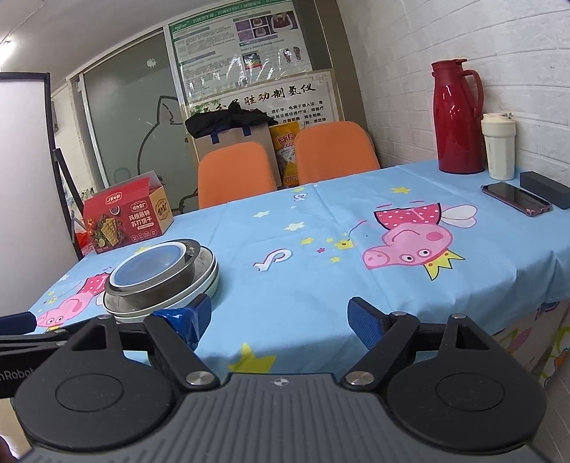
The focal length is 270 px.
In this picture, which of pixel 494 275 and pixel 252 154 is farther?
pixel 252 154

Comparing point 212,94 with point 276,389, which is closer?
point 276,389

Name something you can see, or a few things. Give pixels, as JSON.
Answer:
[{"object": "dark case", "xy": [547, 188]}, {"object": "phone", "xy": [516, 198]}]

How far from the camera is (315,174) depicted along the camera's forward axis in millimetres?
1209

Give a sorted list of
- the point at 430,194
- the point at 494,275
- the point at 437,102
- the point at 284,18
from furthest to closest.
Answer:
1. the point at 284,18
2. the point at 437,102
3. the point at 430,194
4. the point at 494,275

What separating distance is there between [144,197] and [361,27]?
1.340m

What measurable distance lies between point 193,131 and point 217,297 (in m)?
1.350

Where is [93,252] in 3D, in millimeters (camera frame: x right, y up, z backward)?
(-585, -65, -681)

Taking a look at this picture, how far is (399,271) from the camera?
0.303 meters

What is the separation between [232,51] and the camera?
1402mm

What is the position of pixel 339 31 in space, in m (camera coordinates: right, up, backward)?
(0.346, 1.259, -1.344)

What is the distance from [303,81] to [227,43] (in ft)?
1.793

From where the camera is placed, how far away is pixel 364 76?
134.9 cm

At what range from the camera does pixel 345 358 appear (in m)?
0.239

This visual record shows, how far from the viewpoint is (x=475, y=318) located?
23.2 cm

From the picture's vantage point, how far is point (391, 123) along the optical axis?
1.218 metres

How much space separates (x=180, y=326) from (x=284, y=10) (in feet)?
6.117

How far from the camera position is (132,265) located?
14.12 inches
